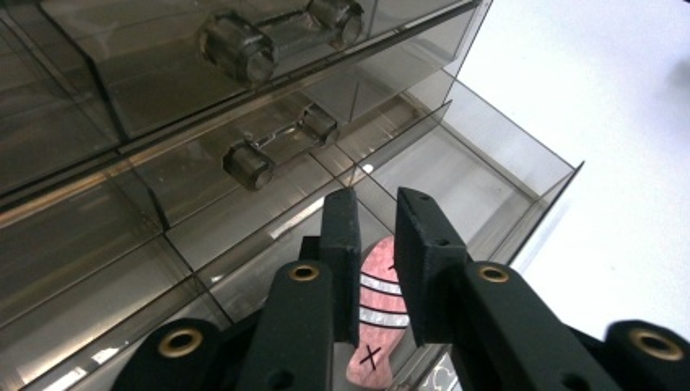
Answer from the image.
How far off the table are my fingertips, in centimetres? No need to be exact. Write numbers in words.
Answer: Four centimetres.
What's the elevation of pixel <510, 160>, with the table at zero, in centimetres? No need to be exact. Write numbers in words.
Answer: Zero centimetres.
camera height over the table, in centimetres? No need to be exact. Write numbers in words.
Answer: Thirteen centimetres.
